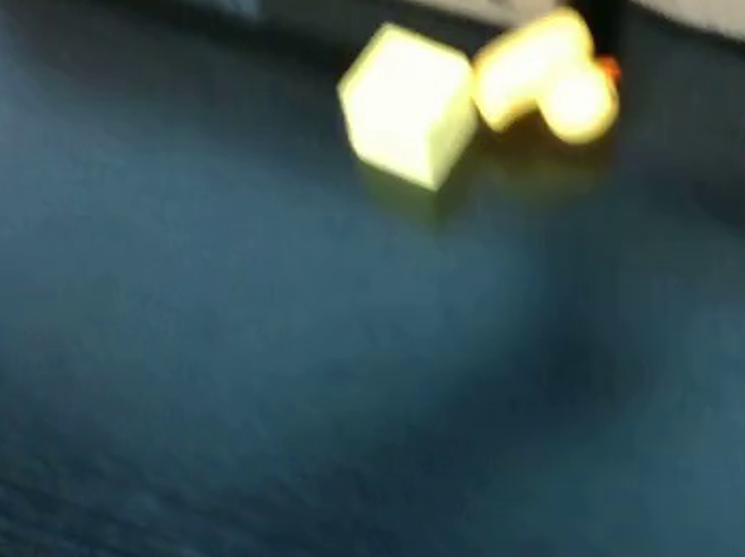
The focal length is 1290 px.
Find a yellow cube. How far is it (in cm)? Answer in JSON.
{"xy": [404, 90], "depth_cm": 49.2}
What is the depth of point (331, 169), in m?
0.509
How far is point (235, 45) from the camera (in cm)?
53.1
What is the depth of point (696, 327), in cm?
48.4
